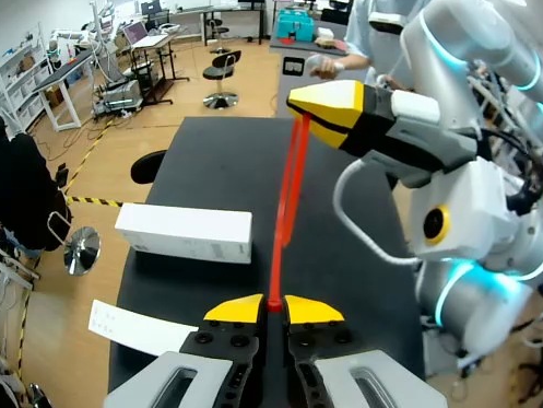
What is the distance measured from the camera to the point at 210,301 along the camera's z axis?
431 millimetres

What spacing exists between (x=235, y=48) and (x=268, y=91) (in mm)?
1835

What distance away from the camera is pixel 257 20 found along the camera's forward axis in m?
3.437

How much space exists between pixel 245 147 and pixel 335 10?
129.68 inches

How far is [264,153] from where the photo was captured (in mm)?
683

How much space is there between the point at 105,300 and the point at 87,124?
2219 millimetres

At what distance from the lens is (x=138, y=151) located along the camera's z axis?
1.797m

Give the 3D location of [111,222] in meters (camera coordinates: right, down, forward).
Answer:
(-1.139, 0.140, 1.368)

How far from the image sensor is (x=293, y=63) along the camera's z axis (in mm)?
1471

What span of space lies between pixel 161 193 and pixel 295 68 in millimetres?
1426

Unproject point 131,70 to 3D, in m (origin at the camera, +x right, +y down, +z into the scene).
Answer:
(-1.657, -1.542, 2.016)

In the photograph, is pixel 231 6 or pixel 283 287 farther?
pixel 231 6

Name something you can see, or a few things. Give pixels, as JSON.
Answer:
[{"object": "tape", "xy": [290, 200]}]

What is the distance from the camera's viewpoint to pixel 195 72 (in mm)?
2759

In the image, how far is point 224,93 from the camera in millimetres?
2349

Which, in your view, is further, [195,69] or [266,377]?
[195,69]

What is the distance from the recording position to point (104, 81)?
2.636 m

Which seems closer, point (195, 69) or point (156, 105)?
point (156, 105)
